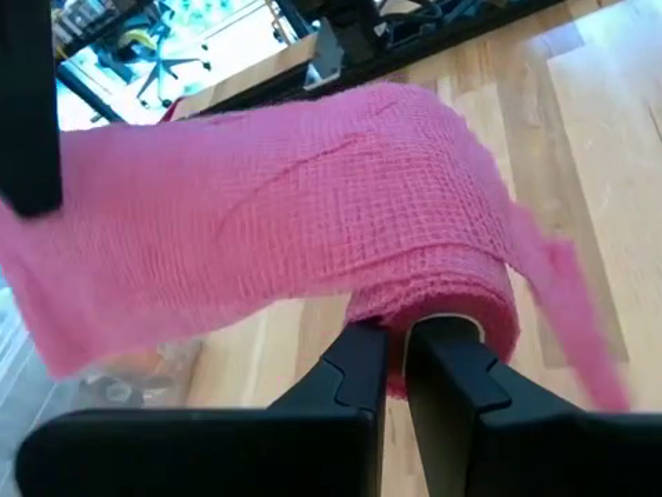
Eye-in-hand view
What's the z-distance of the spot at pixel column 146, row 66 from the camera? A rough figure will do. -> 3391 mm.
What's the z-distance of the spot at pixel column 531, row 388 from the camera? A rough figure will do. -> 64 mm.
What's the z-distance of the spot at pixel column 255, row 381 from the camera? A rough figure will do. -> 376 mm.
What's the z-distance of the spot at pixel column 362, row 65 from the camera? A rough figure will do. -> 519 mm.
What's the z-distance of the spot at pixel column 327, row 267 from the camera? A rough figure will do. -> 108 mm.
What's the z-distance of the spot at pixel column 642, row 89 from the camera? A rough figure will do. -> 332 mm.
